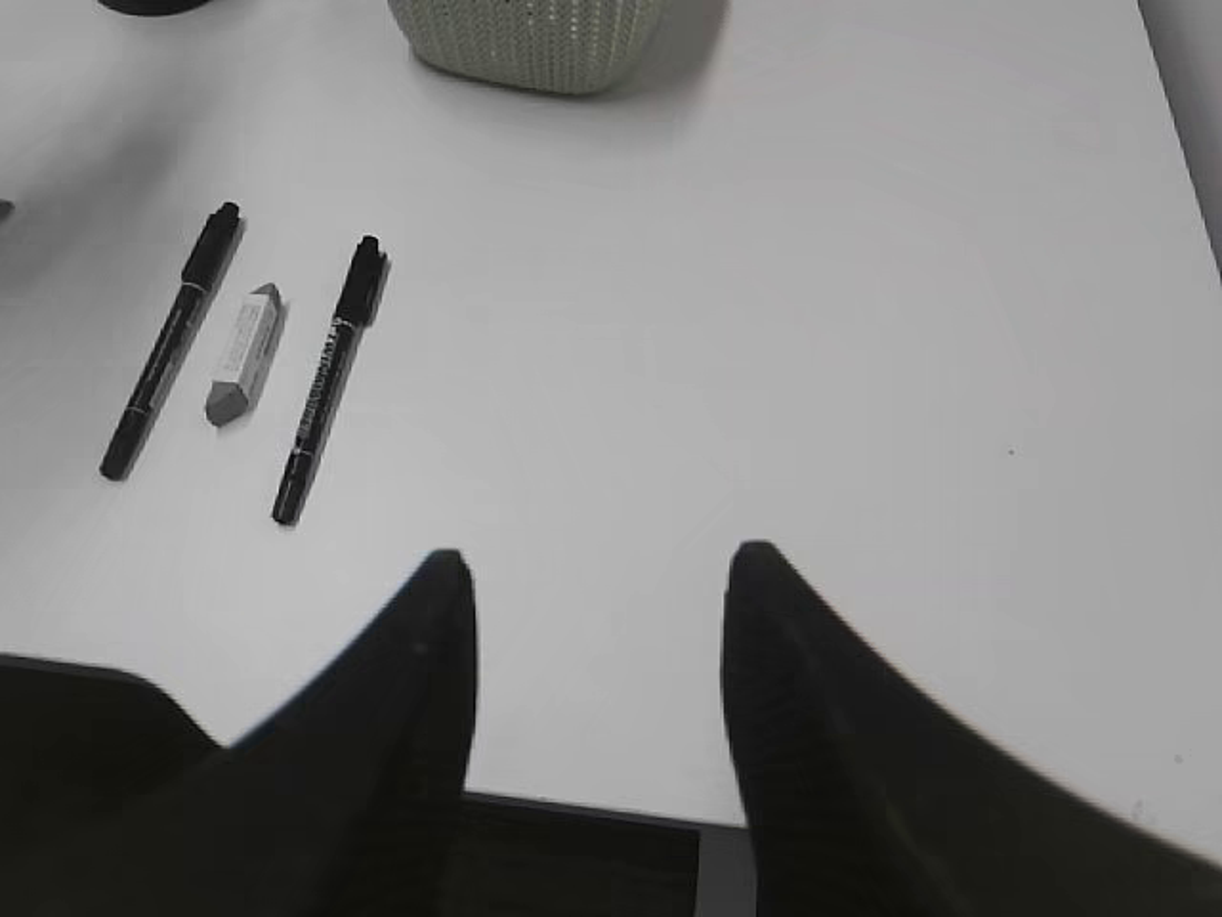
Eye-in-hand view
Whats the length of the eraser
Round it. Measured end to end, the eraser is approximately 6cm.
Need depth of the eraser from the camera. Round it. In camera coordinates, the eraser has a depth of 37cm.
Across, is the eraser bigger than 0.96cm? Yes.
